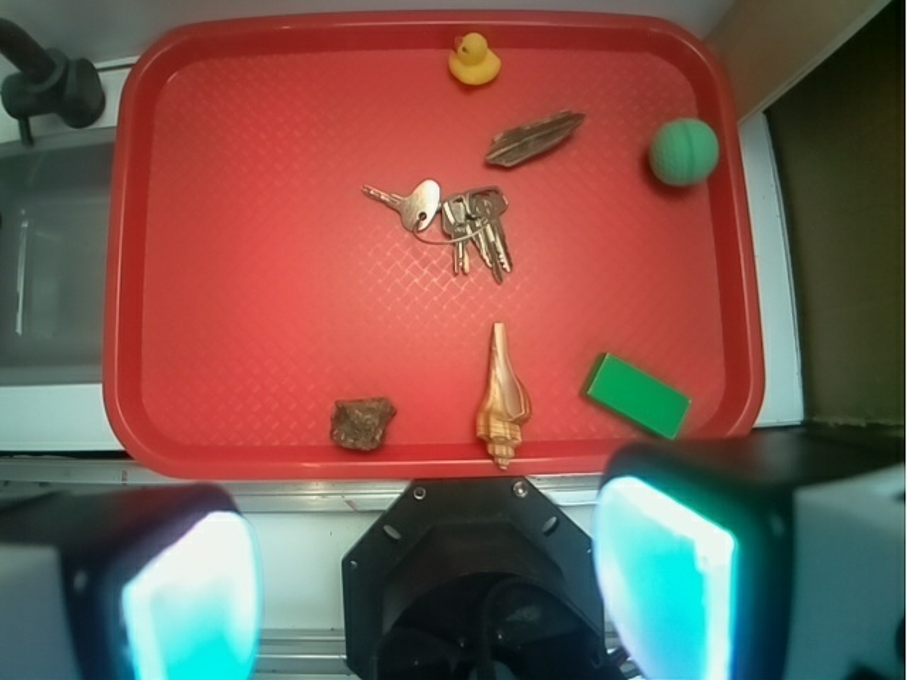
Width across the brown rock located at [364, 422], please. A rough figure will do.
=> 3 centimetres
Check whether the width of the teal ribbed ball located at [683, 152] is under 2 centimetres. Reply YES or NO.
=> NO
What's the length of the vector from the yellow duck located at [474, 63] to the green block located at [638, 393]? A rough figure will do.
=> 24 centimetres
